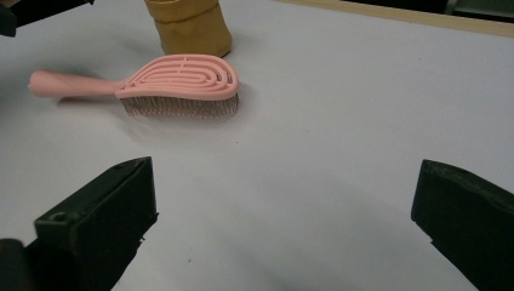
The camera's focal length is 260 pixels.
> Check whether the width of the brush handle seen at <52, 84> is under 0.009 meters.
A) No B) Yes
A
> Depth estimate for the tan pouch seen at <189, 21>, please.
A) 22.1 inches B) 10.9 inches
B
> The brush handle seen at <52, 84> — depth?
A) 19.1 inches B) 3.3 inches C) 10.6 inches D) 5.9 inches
C
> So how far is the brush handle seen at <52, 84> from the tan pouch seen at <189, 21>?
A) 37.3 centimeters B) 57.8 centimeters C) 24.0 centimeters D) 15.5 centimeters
D
